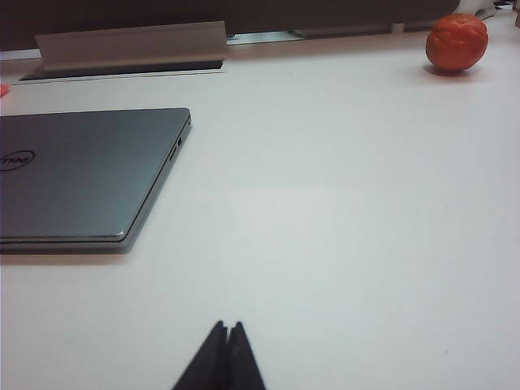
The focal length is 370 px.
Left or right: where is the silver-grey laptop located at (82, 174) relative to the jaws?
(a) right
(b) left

(b)

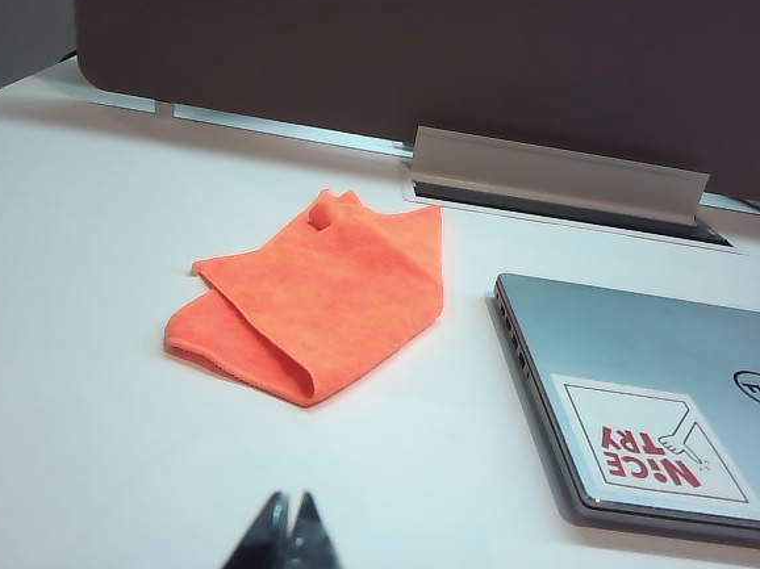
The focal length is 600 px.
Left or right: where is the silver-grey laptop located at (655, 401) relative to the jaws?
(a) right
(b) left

(a)

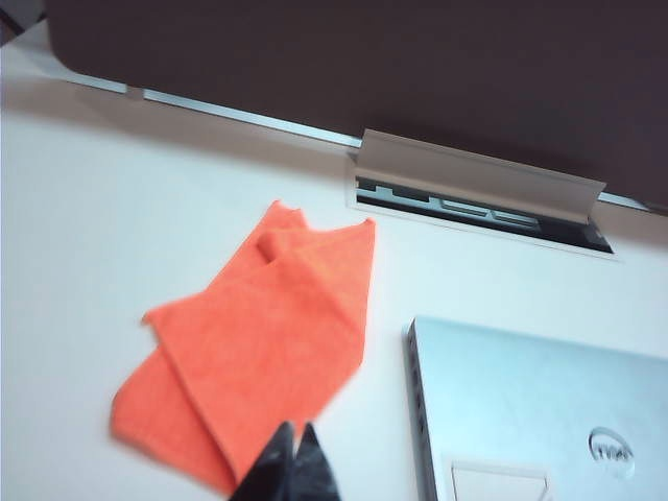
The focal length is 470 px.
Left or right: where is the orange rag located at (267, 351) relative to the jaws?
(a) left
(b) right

(a)

